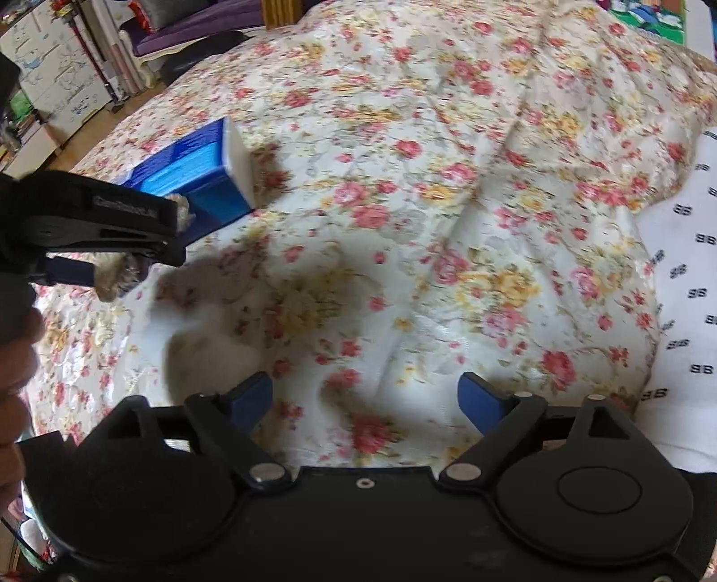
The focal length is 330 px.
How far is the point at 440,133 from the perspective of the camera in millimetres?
268

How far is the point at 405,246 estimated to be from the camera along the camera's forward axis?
8.44 inches

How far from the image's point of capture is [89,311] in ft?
0.81

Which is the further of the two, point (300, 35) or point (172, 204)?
point (300, 35)

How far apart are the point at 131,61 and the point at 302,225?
7.608 ft

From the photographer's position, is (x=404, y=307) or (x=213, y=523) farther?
(x=404, y=307)

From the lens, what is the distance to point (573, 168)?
0.824 ft

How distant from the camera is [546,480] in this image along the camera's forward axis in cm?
4.9

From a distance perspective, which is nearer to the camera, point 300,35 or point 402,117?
point 402,117

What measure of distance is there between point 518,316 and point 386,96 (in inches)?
10.66

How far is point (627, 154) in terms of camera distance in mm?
245

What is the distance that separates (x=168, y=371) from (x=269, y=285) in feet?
0.32

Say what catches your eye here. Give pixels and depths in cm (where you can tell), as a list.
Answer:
- white plush toy [211, 340]: 20.8 cm
- white patterned pillow [681, 313]

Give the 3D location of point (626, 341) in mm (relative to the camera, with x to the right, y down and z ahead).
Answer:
(173, 30, 172)

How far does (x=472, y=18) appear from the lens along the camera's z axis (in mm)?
286

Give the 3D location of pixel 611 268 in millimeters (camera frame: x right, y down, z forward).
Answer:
(171, -19, 189)

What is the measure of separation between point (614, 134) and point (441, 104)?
0.650ft

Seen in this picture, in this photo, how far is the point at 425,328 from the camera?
0.610ft
